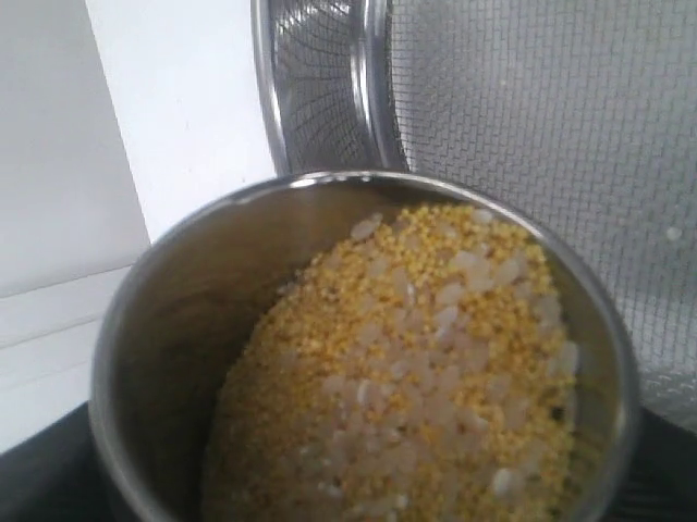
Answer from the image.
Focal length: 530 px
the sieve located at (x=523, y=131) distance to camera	6 inches.
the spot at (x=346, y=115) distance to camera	7 inches.
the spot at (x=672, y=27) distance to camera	5 inches.
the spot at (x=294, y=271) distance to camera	4 inches.
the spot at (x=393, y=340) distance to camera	4 inches.
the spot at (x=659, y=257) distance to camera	5 inches.
